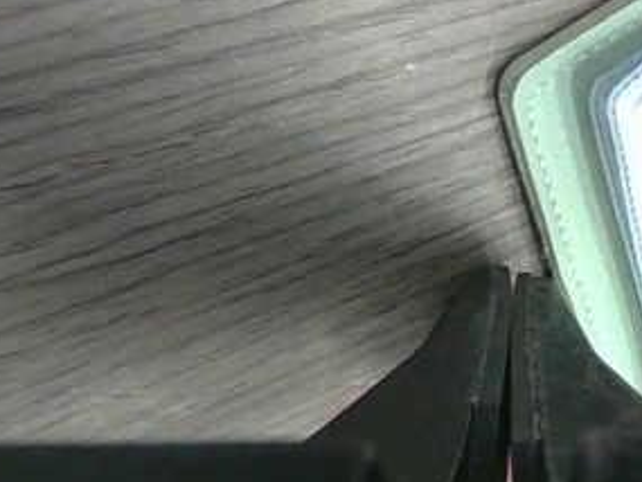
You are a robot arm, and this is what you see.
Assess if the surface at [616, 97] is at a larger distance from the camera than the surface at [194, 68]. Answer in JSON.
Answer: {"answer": true}
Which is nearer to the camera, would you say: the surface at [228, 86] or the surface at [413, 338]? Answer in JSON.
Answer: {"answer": "surface at [228, 86]"}
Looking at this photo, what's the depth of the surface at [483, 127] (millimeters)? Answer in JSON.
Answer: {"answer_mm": 133}
